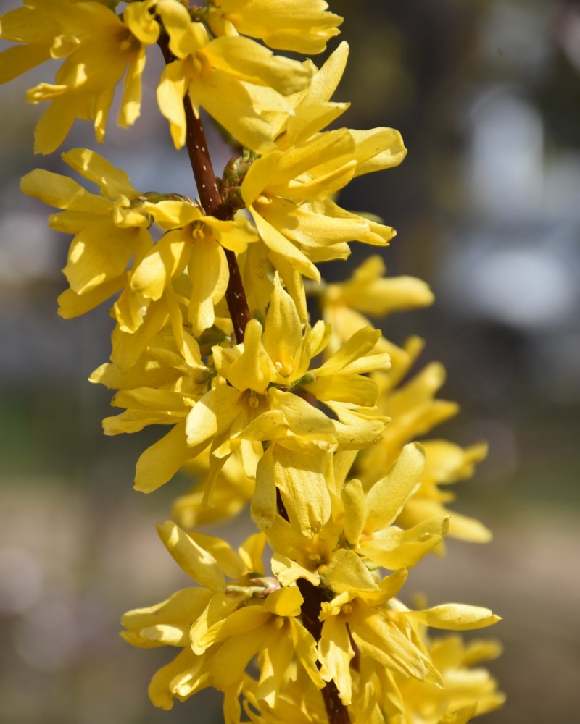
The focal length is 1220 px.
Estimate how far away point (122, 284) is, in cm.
21.3
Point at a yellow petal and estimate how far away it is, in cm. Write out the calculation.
Pixel: (282, 330)
Edge pixels: (277, 273), (284, 376)
Size in the image = sqrt((284 - 277)^2 + (376 - 273)^2) = 103 px
True size: about 1.8 cm
Distance = focal length * true size / size in the image = 1220 * 1.8 / 103 = 21.3 cm
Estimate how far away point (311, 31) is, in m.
0.202
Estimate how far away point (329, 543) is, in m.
0.212
